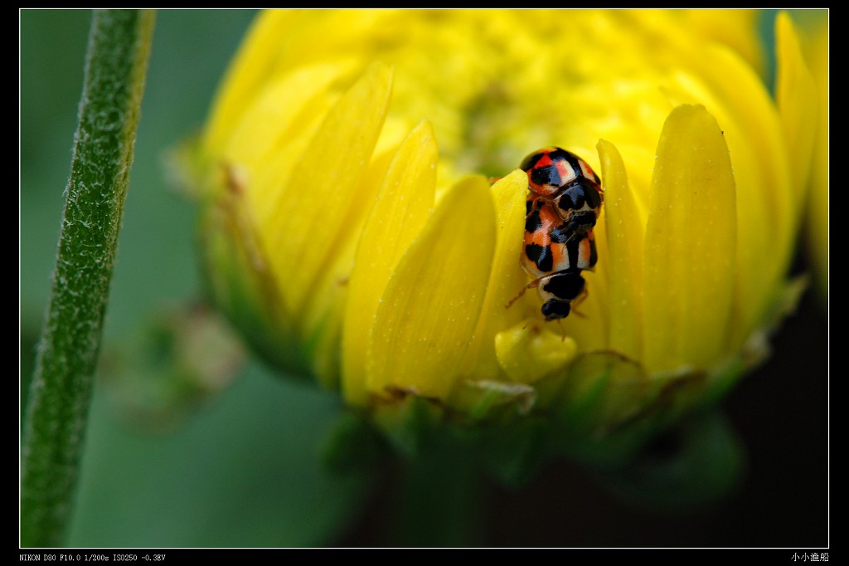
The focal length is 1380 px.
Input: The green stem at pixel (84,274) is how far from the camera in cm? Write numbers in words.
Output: six centimetres
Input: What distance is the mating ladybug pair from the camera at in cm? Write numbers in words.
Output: six centimetres
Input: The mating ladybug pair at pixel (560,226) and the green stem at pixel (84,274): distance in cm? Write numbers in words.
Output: two centimetres
